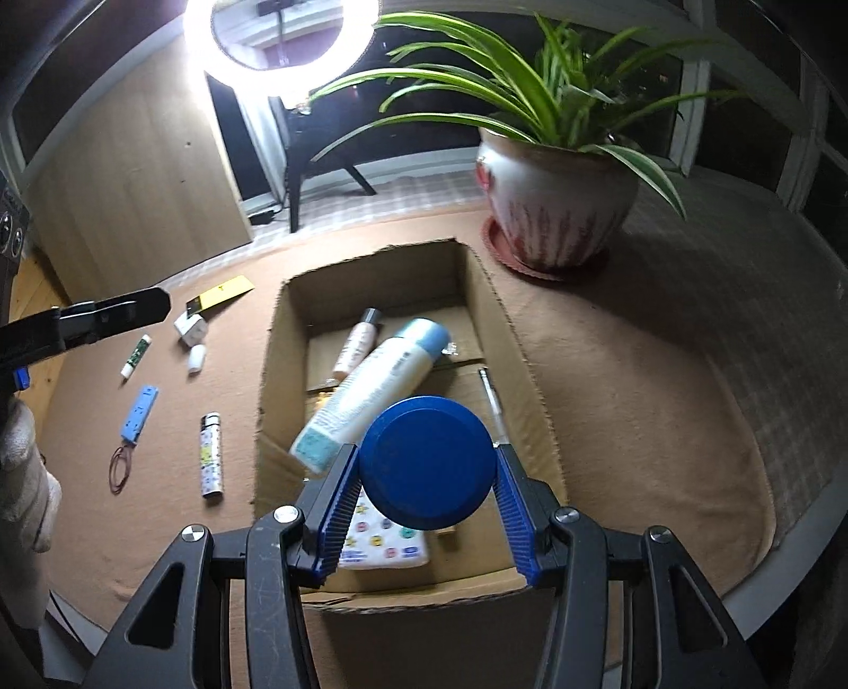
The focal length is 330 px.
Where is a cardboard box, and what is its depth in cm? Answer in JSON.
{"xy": [440, 281], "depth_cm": 30.0}
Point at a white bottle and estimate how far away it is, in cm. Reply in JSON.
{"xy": [390, 374], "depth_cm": 22.4}
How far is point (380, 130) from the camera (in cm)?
47.9
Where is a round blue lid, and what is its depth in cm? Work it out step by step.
Location: (428, 458)
Opposite edges: (379, 510), (475, 415)
Apparent span = sqrt((475 - 379)^2 + (510 - 415)^2) = 135 px
Actual span: about 4.9 cm
Depth = focal length * actual span / apparent span = 330 * 4.9 / 135 = 12.0 cm
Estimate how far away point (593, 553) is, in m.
0.06
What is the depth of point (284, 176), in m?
0.47
